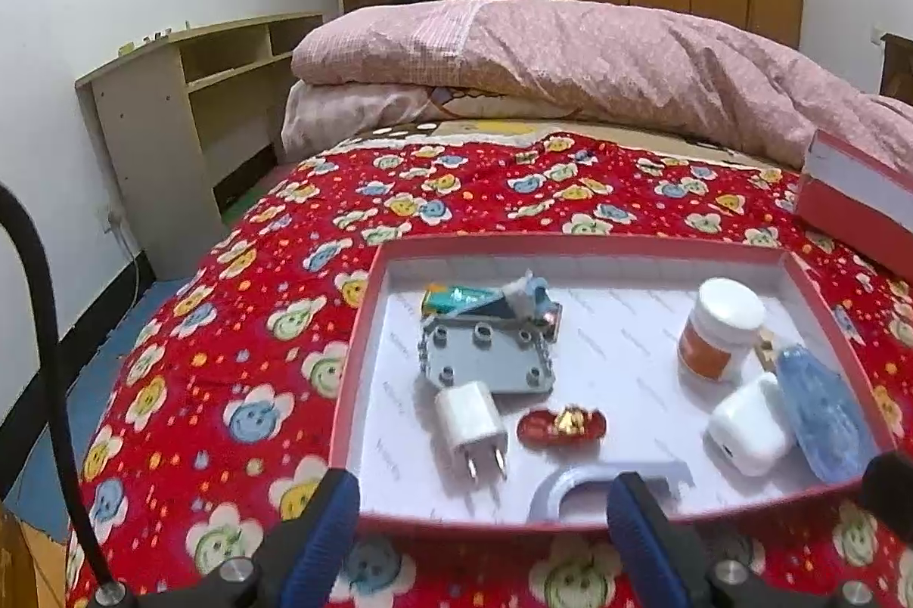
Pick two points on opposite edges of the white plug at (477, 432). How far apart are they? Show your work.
Real size ≈ 2.5 cm
Opposite edges: (445, 441), (503, 426)
Apparent size = √((503 − 445)² + (441 − 426)²) = 60 px
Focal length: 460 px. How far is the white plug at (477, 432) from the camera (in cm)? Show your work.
Distance from the camera = focal length × real size ÷ apparent size = 460 × 2.5 ÷ 60 = 19.2 cm
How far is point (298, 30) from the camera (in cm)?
146.9
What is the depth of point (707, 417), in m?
0.221
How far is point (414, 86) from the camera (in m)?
0.662
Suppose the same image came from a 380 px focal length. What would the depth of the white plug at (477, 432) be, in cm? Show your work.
Distance from the camera = focal length × real size ÷ apparent size = 380 × 2.5 ÷ 60 = 15.8 cm
